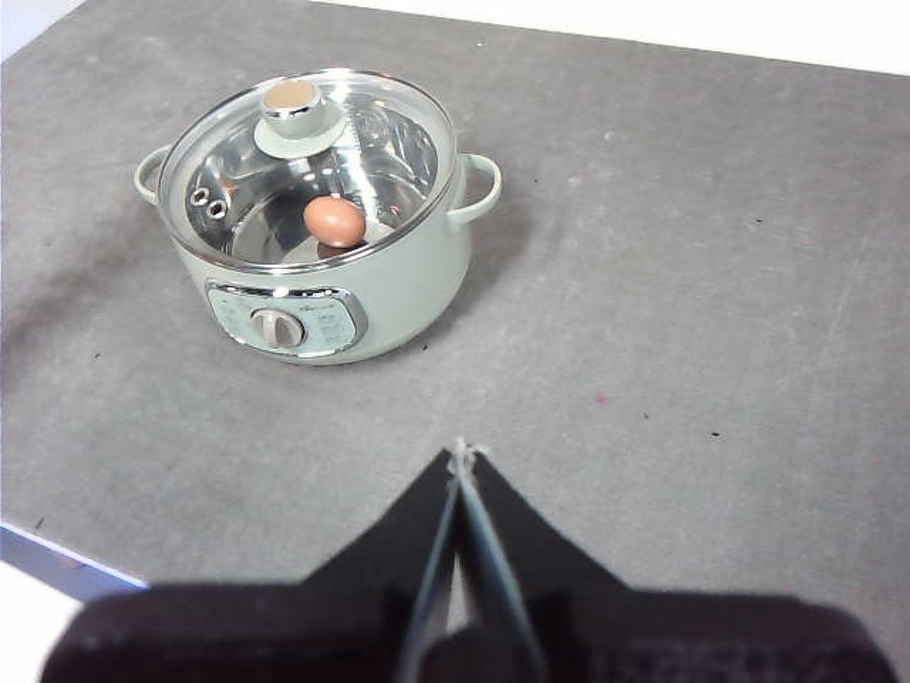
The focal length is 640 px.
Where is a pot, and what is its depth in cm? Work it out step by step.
Location: (326, 285)
Opposite edges: (204, 295), (454, 129)
Span in the image = sqrt((454 - 204)^2 + (295 - 129)^2) = 300 px
Physical span: about 23.3 cm
Distance from the camera = focal length * physical span / span in the image = 640 * 23.3 / 300 = 49.7 cm
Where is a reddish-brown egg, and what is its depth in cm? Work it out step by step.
Location: (336, 222)
Opposite edges: (304, 223), (366, 223)
Span in the image = 366 - 304 = 62 px
Physical span: about 5.0 cm
Distance from the camera = focal length * physical span / span in the image = 640 * 5.0 / 62 = 51.6 cm
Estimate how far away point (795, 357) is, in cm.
52.4
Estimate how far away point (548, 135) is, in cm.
70.9
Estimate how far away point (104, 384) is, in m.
0.559
